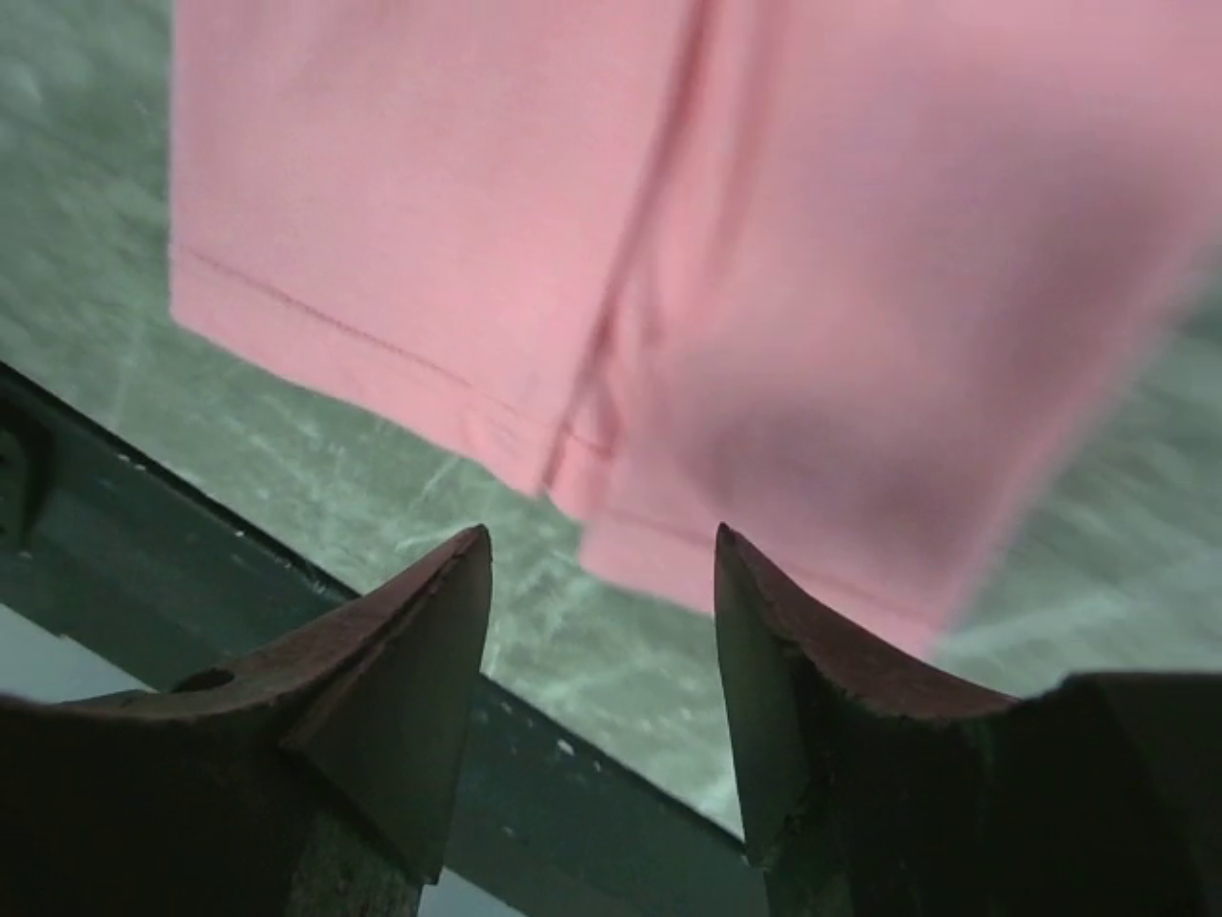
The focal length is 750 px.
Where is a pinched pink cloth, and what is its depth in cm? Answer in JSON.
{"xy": [804, 272], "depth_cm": 16.4}
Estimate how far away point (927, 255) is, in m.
0.156
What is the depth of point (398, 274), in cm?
19.3
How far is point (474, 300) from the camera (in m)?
0.191
